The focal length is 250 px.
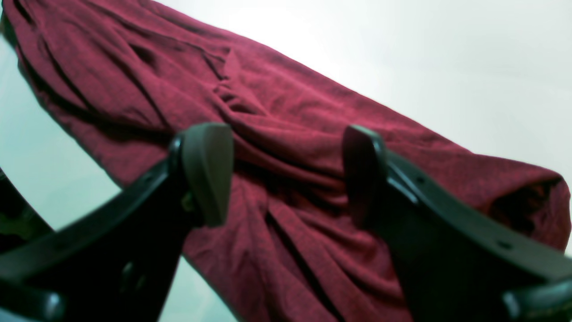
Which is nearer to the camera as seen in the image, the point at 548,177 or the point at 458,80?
the point at 548,177

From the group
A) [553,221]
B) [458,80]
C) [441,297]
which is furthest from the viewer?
[458,80]

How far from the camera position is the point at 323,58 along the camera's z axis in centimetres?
23.3

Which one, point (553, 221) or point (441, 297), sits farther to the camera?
point (553, 221)

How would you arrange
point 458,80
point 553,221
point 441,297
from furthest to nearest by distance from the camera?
point 458,80 → point 553,221 → point 441,297

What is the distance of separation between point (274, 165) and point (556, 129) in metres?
0.23

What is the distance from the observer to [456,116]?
0.20m

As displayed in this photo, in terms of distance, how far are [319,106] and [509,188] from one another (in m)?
0.14

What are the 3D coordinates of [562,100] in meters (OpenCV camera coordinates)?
(0.239, -0.052, 0.207)

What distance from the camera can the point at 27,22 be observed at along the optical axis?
261 mm

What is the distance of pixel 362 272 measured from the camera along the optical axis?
0.16 m

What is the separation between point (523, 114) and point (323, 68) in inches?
6.84

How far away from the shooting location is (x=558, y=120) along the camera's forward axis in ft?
0.66

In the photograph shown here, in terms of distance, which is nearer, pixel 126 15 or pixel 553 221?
pixel 553 221

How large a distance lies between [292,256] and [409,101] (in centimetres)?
16.2

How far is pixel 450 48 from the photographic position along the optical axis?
232mm

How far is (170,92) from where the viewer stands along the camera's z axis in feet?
0.63

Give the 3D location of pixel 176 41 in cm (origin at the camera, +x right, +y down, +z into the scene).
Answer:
(-11.0, -11.9, 24.4)

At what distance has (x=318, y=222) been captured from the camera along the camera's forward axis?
0.535 feet

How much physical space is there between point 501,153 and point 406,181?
17.9cm

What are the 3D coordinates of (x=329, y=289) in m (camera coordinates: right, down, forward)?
(0.027, 0.079, 0.151)

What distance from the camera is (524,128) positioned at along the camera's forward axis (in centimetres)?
19.9

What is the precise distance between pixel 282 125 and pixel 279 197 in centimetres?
5.3
